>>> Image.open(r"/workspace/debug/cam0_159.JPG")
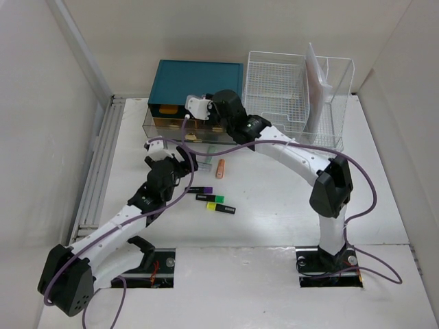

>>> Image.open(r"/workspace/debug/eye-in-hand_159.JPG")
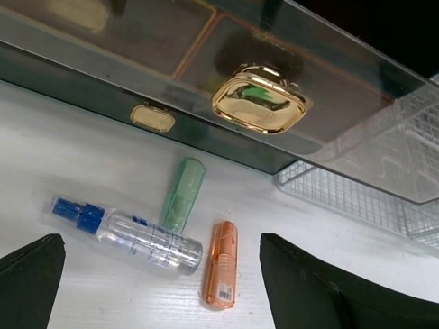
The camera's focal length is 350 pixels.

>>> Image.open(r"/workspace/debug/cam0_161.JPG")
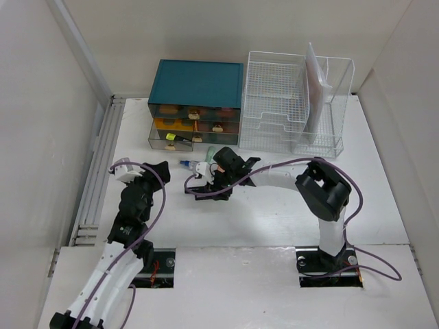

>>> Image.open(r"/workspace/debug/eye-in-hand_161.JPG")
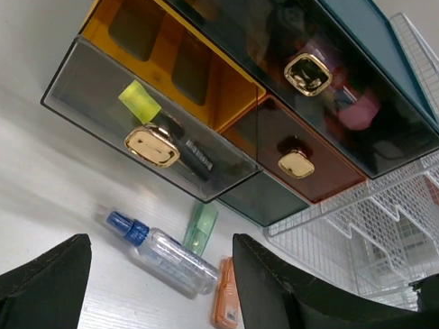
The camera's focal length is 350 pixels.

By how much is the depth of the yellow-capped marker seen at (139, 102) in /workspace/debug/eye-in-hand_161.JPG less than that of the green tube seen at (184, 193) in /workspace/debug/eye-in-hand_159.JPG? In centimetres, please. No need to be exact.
5 cm
